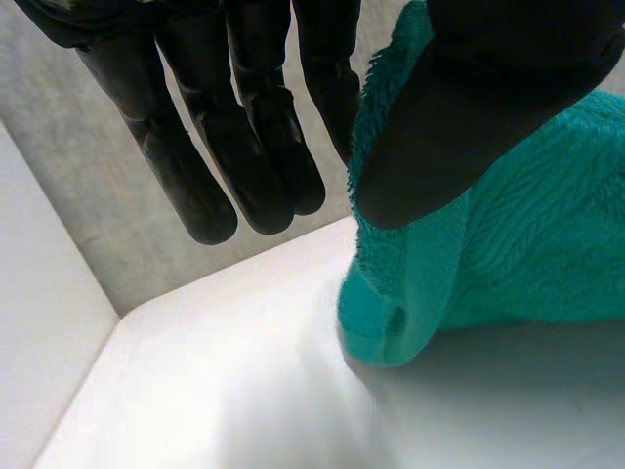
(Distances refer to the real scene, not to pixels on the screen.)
Input: Please estimate how far the spot at pixel <264, 420> lies from the spot at pixel <333, 193>.
Output: The distance is about 45.4 cm.
Input: Work out how far the spot at pixel <481, 343> is from the camera's viewpoint.
Output: Roughly 29.8 cm.
Input: Report the depth value at the spot at pixel <168, 362>.
Output: The depth is 44.9 cm.
Input: distance camera the spot at pixel <333, 193>
Output: Somewhere near 69.5 cm.
Input: Depth reading at the spot at pixel <255, 257>?
Output: Maybe 68.2 cm.
Input: Is the spot at pixel <320, 264> at less than 70 cm from the camera? True or false?
Output: true
Input: What's the depth to the spot at pixel <264, 420>?
Output: 31.0 cm.
